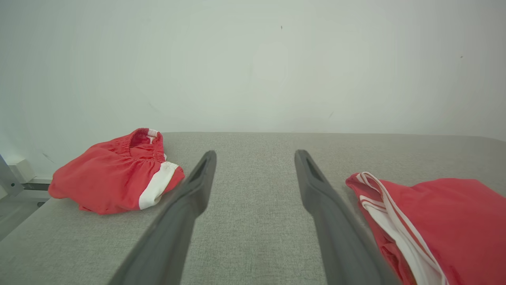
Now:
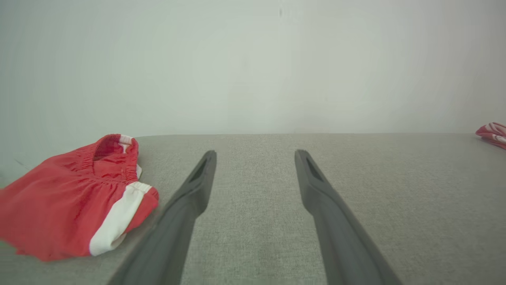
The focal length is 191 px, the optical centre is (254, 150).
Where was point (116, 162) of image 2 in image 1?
[147, 149]
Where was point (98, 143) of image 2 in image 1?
[131, 134]
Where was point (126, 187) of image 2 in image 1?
[161, 164]
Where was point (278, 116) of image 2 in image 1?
[279, 118]
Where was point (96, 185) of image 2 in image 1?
[139, 162]
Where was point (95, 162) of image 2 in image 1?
[131, 149]
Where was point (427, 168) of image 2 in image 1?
[398, 160]
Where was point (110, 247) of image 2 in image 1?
[153, 202]
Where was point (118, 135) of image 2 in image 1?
[147, 129]
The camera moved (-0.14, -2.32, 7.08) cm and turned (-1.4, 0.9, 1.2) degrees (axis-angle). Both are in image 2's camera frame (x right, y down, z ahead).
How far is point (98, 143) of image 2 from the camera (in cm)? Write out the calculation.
Same point in image 1: (131, 134)
Lens distortion: too large to triangulate
Estimated depth ≈ 28.0 cm
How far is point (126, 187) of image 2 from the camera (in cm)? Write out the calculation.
Same point in image 1: (161, 164)
Lens distortion: small
Without the rotation = (161, 164) rotated by (1.4, -0.9, -1.2) degrees = (158, 161)
Disparity in x = 158 - 126 = 32 px
Pixels from centre = 158 - 254 = -96 px
Depth = (focal length * move right - pixels from centre * move ahead) / disparity = (191 * (-0.14) - (-96) * 7.08) / 32 = (-26.74 - (-679.68)) / 32 = 652.94 / 32 = 20.4 cm
